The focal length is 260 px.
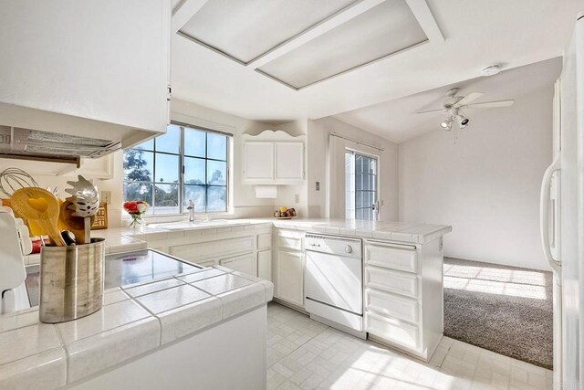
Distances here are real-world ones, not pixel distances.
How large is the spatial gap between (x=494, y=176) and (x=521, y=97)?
1.36 m

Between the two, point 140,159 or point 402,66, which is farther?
point 140,159

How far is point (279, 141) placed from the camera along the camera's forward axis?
333 centimetres

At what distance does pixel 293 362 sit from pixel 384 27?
244 centimetres

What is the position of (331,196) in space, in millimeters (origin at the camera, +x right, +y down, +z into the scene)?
(563, 26, 3670)

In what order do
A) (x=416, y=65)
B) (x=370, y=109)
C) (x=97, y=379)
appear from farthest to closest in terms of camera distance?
(x=370, y=109)
(x=416, y=65)
(x=97, y=379)

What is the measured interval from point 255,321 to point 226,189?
2.69 meters

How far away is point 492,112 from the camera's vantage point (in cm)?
464

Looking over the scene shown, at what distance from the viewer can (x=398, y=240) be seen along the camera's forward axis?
2016 millimetres

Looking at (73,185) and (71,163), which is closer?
(73,185)

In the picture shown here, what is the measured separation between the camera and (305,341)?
224 cm

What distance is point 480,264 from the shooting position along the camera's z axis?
458cm

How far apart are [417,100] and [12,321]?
4.13m

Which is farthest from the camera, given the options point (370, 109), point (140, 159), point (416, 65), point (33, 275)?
point (370, 109)

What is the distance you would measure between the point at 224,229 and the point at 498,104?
3.49 metres

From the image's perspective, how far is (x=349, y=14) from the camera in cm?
151

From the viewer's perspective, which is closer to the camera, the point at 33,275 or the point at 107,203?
the point at 33,275

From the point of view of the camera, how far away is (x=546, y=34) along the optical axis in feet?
5.53

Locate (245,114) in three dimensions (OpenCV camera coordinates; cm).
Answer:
(-58, -101, 326)

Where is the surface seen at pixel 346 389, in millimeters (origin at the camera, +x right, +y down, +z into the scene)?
(355, 1270, 1691)

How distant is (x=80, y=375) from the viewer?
455mm

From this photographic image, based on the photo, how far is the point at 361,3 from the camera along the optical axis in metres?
1.42

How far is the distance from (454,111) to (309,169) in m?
2.08
